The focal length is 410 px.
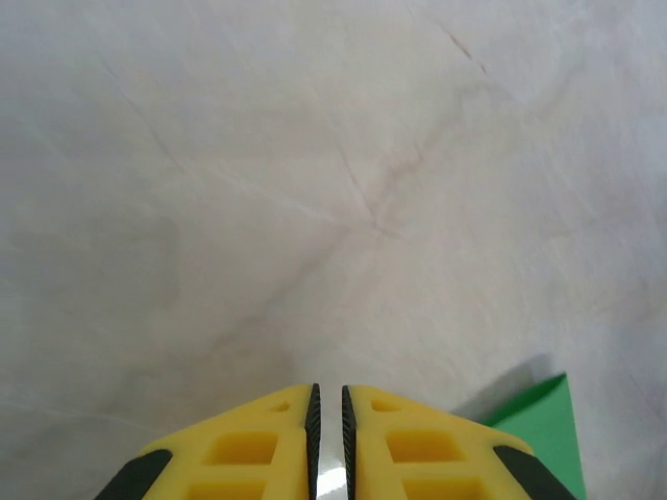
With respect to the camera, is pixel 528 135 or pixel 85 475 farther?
pixel 528 135

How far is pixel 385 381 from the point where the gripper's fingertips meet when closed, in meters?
0.027

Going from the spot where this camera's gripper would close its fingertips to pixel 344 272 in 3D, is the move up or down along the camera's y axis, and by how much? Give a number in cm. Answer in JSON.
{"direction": "up", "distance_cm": 3.0}

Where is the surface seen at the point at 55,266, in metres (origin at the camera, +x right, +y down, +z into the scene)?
(-0.053, 0.003, 0.080)

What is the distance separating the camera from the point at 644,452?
0.179 meters

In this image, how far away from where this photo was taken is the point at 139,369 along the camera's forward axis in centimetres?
8.6

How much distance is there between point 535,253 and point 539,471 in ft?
0.344

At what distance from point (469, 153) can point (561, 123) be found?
5.3cm

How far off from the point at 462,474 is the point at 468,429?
0.012m

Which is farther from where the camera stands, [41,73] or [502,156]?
[502,156]

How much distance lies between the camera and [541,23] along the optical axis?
15.2cm

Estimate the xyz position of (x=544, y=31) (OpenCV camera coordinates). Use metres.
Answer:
(0.082, -0.083, 0.153)

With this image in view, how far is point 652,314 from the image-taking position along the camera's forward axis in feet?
0.607

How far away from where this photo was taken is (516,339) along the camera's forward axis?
14.2 centimetres

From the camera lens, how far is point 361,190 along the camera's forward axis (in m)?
0.113

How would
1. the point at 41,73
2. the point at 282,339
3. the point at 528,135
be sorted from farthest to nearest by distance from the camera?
1. the point at 528,135
2. the point at 282,339
3. the point at 41,73

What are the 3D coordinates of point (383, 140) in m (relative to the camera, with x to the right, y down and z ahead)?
(0.016, -0.032, 0.117)

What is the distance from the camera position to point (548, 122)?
153 millimetres

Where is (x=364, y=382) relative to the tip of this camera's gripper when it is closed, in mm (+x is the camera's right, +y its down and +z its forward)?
(9, 1, 19)

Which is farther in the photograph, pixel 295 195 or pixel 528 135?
pixel 528 135

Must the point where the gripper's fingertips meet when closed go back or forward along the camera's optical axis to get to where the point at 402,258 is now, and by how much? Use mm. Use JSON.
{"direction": "forward", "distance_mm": 27}

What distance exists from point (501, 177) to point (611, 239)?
7.0 centimetres

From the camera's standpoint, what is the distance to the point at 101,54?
8.4 cm

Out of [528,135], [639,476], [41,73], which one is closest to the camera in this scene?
[41,73]

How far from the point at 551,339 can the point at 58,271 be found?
0.156 meters

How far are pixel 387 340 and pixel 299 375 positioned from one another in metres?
0.028

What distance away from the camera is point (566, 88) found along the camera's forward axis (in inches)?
6.24
